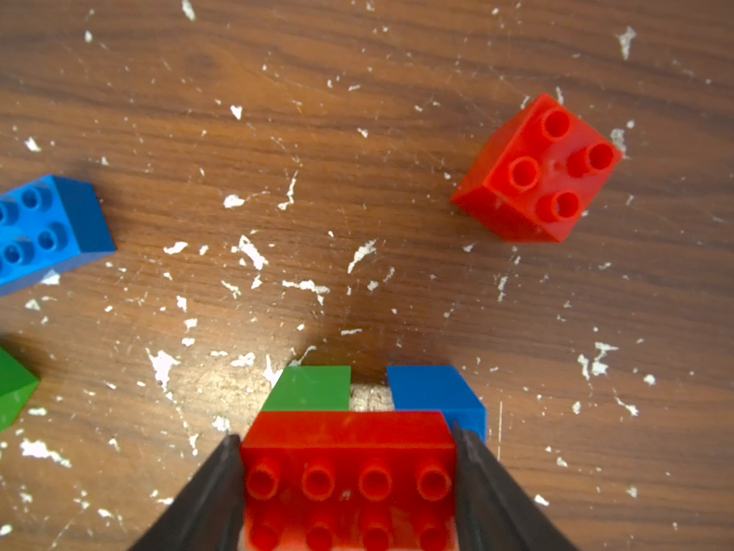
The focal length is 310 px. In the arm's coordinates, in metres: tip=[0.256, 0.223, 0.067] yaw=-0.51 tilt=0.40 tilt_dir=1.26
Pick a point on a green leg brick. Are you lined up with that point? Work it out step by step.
Green leg brick: at (311, 387)
Spot straight below the gripper: (341, 454)
Gap right in the image ≈ -0.015 m
Gap up in the image ≈ 0.008 m
Image right, in the arm's axes = (cos(yaw), sin(yaw)) = (cos(-0.51), sin(-0.51)) = (0.873, -0.488)
Image up, in the arm's axes = (-sin(yaw), cos(yaw)) = (0.488, 0.873)
Move = gap right * image right + gap up * image up = -0.015 * (0.873, -0.488) + 0.008 * (0.488, 0.873) = (-0.009, 0.014) m
New position = tip + move = (0.256, 0.223) + (-0.009, 0.014) = (0.247, 0.237) m
Distance to move = sqrt((-0.009)^2 + 0.014^2) = 0.017 m
Lined up (within 0.02 m)? 0.017 < 0.02, so yes
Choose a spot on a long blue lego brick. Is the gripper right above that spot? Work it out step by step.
Long blue lego brick: at (427, 387)
Spot straight below the gripper: (341, 454)
Gap right in the image ≈ 0.032 m
Gap up in the image ≈ 0.009 m
Image right, in the arm's axes = (cos(yaw), sin(yaw)) = (cos(-0.51), sin(-0.51)) = (0.873, -0.488)
Image up, in the arm's axes = (-sin(yaw), cos(yaw)) = (0.488, 0.873)
Move = gap right * image right + gap up * image up = 0.032 * (0.873, -0.488) + 0.009 * (0.488, 0.873) = (0.032, -0.008) m
New position = tip + move = (0.256, 0.223) + (0.032, -0.008) = (0.288, 0.215) m
Distance to move = sqrt(0.032^2 + (-0.008)^2) = 0.033 m
Lined up (within 0.02 m)? 0.033 >= 0.02, so no
